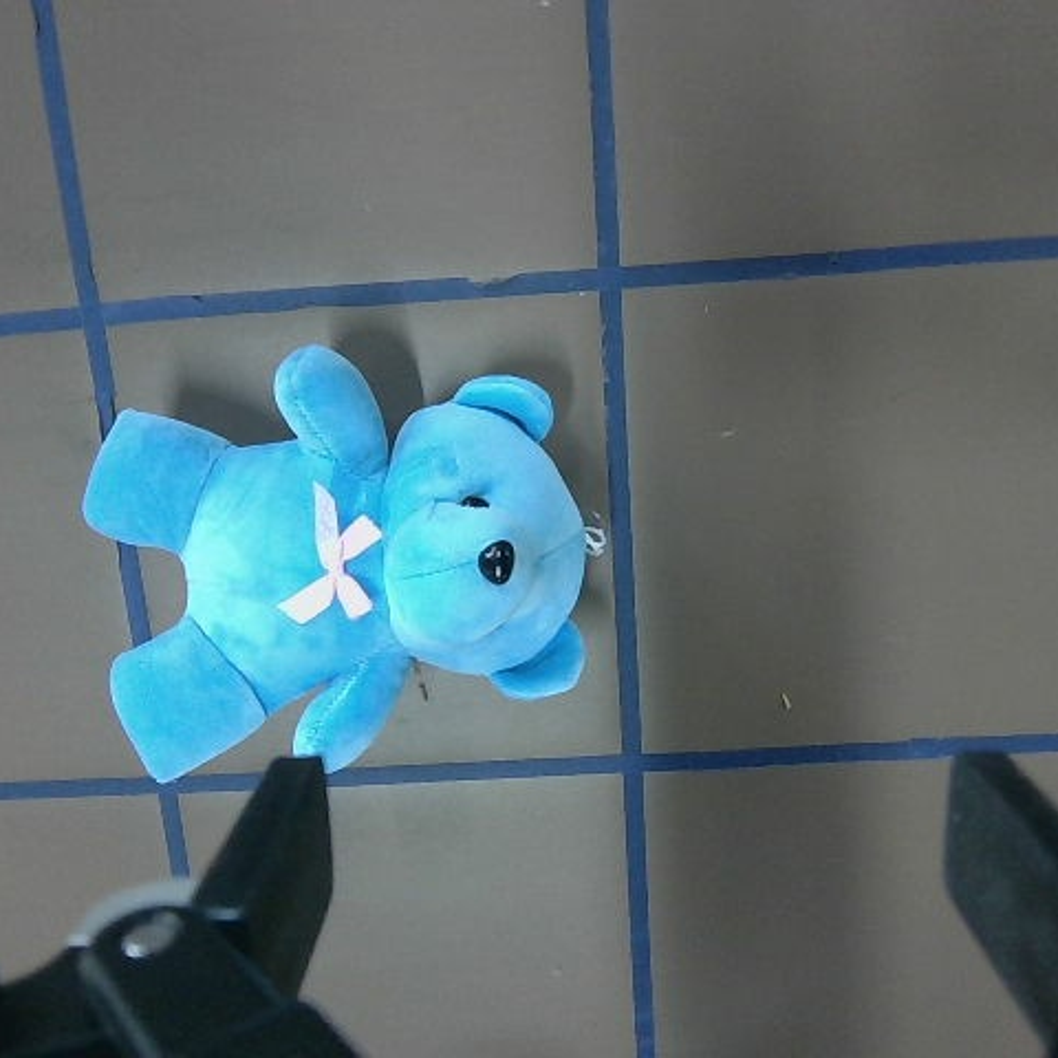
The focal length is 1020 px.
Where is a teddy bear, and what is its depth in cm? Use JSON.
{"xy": [340, 560], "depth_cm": 42.0}
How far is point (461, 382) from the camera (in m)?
0.466
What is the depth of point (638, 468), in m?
0.471
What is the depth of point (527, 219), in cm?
45.4
